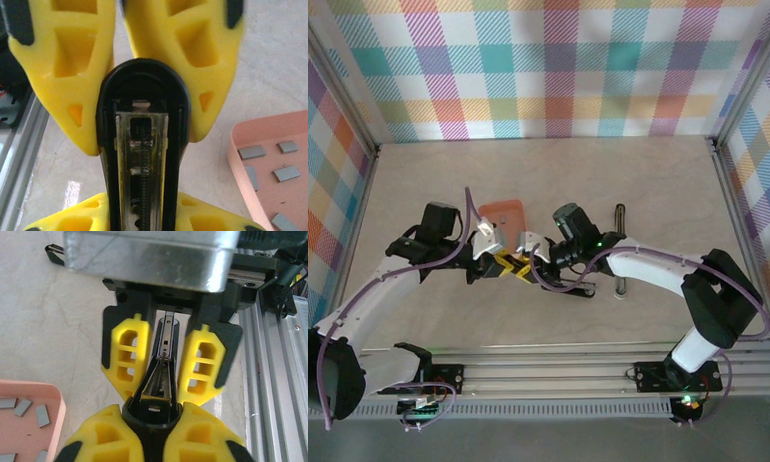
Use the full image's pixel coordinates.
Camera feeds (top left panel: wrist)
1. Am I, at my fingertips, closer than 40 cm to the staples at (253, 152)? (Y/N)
Y
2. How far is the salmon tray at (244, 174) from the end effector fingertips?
around 14 cm
